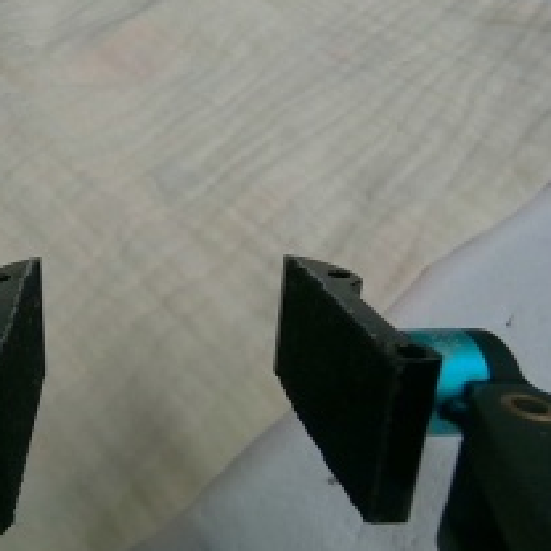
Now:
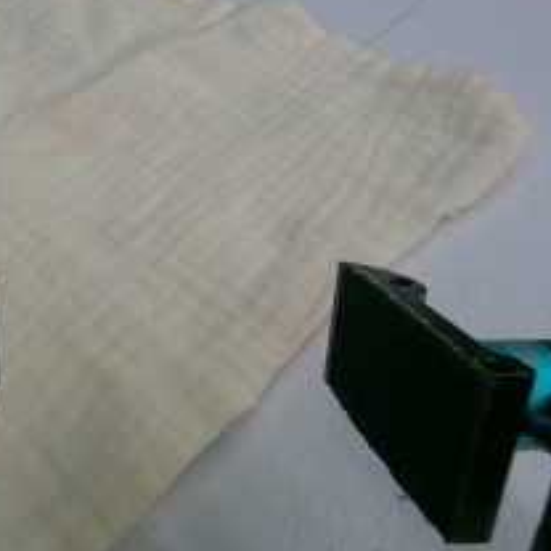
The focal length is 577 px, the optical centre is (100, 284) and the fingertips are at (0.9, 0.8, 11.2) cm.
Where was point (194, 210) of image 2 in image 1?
[259, 158]
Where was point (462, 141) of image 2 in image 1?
out of view
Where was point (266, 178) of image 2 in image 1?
[342, 126]
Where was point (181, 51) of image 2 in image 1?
out of view
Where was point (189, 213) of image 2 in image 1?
[253, 161]
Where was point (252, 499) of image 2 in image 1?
[317, 489]
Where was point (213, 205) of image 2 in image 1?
[280, 153]
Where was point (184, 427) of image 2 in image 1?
[243, 404]
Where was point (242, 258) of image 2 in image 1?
[313, 215]
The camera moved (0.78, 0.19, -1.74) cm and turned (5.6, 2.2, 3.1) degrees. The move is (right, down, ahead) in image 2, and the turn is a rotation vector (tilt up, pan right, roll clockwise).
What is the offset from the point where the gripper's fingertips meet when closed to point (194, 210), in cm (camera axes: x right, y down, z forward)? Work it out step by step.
Match in image 1: (259, 158)
Lens distortion: small
With the camera's turn undone = (259, 158) rotated by (-5.6, -2.2, -3.1) degrees = (228, 209)
Parallax in x = 228 − 194 = 34 px
Pixels from centre = 228 − 100 = 128 px
Depth = (focal length × move right − pixels from centre × move ahead) ÷ parallax = (577 × 0.78 − 128 × (-1.74)) ÷ 34 = (450.06 − (-222.72)) ÷ 34 = 672.78 ÷ 34 = 19.8 cm
Right of the camera = (x − centre x) × depth ÷ focal length = (194 − 100) × 19.8 ÷ 577 = 3.2 cm
Down from the camera = (y − centre y) × depth ÷ focal length = (210 − 284) × 19.8 ÷ 577 = -2.5 cm
Offset = (right, down, depth) − fingertips = (3.2, -2.5, 19.8) − (0.9, 0.8, 11.2) = (2.3, -3.3, 8.6) cm
Between the fingers? no
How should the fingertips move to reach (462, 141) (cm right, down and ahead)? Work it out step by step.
Match in image 1: out of view, so can't triangulate
Estimated depth ≈ 20.0 cm
Right of the camera ≈ 12.7 cm
Down from the camera ≈ -5.0 cm
Offset = (right, down, depth) − fingertips = (12.7, -5.0, 20.0) − (0.9, 0.8, 11.2) = (11.8, -5.8, 8.8) cm
Between the fingers? no
